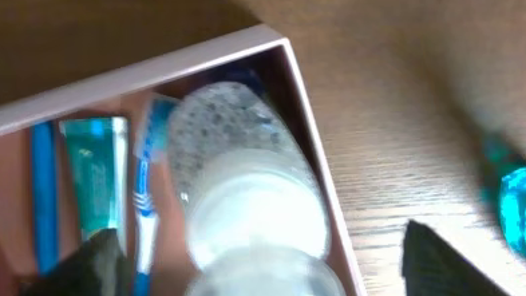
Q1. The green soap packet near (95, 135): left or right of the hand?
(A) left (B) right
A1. A

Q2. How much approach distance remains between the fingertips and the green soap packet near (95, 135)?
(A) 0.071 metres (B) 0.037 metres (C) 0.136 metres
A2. C

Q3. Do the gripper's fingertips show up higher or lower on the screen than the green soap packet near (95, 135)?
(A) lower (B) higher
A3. A

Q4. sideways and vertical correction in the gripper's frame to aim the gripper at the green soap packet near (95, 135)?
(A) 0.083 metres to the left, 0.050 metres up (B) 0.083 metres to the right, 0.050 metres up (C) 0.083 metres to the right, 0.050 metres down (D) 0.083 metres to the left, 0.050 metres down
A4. D

